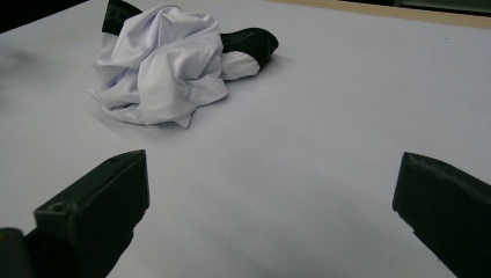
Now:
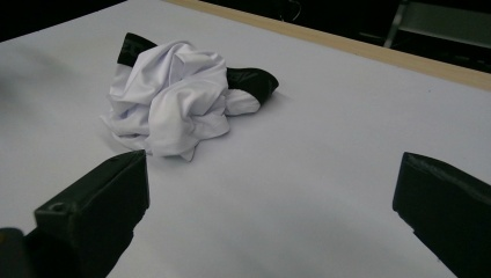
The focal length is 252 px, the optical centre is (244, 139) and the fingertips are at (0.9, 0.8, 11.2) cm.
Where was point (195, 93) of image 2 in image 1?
[187, 52]
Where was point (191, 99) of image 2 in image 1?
[183, 58]
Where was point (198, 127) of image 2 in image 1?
[193, 92]
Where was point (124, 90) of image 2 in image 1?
[111, 57]
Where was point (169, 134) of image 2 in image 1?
[161, 98]
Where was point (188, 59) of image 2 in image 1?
[177, 19]
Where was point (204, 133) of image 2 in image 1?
[200, 99]
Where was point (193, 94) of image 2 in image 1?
[185, 53]
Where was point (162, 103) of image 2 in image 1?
[151, 65]
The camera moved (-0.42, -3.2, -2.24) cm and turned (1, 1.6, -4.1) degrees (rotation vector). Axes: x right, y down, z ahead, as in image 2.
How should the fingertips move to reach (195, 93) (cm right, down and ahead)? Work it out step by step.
Match in image 1: (187, 52)
Lens distortion: small
Corrected for the turn = (187, 52) rotated by (-1, -1.6, 4.1) degrees = (186, 52)
Parallax in y = 52 - 93 = -41 px
Pixels from centre = 52 - 139 = -87 px
Depth = (focal length · move down - pixels from centre · move ahead) / parallax = (252 · (-3.2) - (-87) · (-2.24)) / (-41) = (-806.4 - 194.88) / (-41) = -1001.28 / (-41) = 24.4 cm
Right of the camera = (x - centre x) · depth / focal length = (195 - 244) · 24.4 / 252 = -4.7 cm
Down from the camera = (y - centre y) · depth / focal length = (93 - 139) · 24.4 / 252 = -4.5 cm
Offset = (right, down, depth) - fingertips = (-4.7, -4.5, 24.4) - (0.9, 0.8, 11.2) = (-5.6, -5.3, 13.2) cm
Between the fingers? no
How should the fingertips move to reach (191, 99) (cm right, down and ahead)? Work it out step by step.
Match in image 1: (183, 58)
Lens distortion: small
Corrected for the turn = (183, 58) rotated by (-1, -1.6, 4.1) degrees = (182, 58)
Parallax in y = 58 - 99 = -41 px
Pixels from centre = 58 - 139 = -81 px
Depth = (focal length · move down - pixels from centre · move ahead) / parallax = (252 · (-3.2) - (-81) · (-2.24)) / (-41) = (-806.4 - 181.44) / (-41) = -987.84 / (-41) = 24.1 cm
Right of the camera = (x - centre x) · depth / focal length = (191 - 244) · 24.1 / 252 = -5.1 cm
Down from the camera = (y - centre y) · depth / focal length = (99 - 139) · 24.1 / 252 = -3.8 cm
Offset = (right, down, depth) - fingertips = (-5.1, -3.8, 24.1) - (0.9, 0.8, 11.2) = (-6.0, -4.6, 12.9) cm
Between the fingers? no
